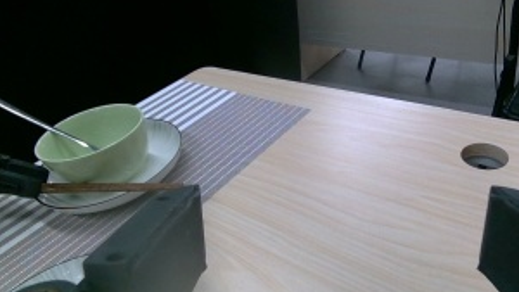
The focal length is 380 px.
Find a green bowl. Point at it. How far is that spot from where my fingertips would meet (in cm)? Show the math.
Where the fingertips would meet: pixel (338, 203), depth ≈ 11.2 cm
Green bowl: pixel (109, 126), depth ≈ 48.3 cm
Ahead = object depth − fingertip depth = 48.3 − 11.2 = 37.1 cm
Right of the fingertips ≈ -26.5 cm
Down from the fingertips ≈ -7.7 cm
Distance = √(ahead² + right² + down²) = √(37.1² + (-26.5)² + (-7.7)²) = 46.2 cm
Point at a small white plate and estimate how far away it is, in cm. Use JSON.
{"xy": [76, 204], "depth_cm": 42.9}
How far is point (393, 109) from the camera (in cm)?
52.0
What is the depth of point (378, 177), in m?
0.418
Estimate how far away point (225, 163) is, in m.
0.475
